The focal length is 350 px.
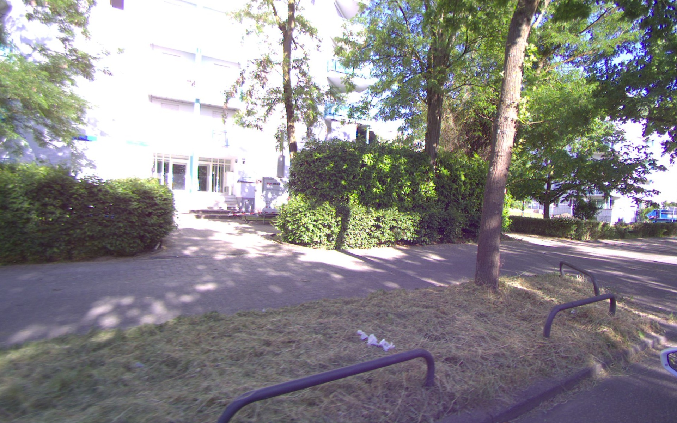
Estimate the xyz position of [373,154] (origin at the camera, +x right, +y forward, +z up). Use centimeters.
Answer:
(100, 1072, 175)

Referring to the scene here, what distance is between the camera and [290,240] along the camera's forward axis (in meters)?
9.86

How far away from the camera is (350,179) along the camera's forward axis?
10172 mm

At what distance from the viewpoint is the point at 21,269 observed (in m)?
5.48

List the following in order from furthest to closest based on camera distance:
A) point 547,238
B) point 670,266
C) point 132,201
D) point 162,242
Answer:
1. point 547,238
2. point 670,266
3. point 162,242
4. point 132,201

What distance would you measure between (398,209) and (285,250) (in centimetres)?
379

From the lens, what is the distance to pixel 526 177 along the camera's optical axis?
73.9 feet

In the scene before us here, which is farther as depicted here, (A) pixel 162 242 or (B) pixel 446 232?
(B) pixel 446 232

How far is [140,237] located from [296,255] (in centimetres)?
328

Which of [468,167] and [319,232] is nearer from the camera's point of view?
[319,232]

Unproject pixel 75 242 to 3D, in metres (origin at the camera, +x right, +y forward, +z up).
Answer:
(-4.87, 6.37, -0.51)

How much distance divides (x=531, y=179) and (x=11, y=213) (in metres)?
24.5

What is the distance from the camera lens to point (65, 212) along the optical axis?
6.10 m

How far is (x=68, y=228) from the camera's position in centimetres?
609

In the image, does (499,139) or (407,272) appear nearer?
(499,139)

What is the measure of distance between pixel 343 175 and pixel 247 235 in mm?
3460

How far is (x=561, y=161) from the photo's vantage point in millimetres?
20598

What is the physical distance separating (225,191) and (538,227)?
59.5ft

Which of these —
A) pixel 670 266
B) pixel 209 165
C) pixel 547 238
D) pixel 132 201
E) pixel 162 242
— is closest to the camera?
pixel 132 201

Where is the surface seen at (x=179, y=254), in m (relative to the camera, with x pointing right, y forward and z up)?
(-3.38, 7.26, -0.81)

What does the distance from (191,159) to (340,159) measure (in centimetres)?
1295

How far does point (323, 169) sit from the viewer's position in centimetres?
1004

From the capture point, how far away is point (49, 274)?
17.4ft
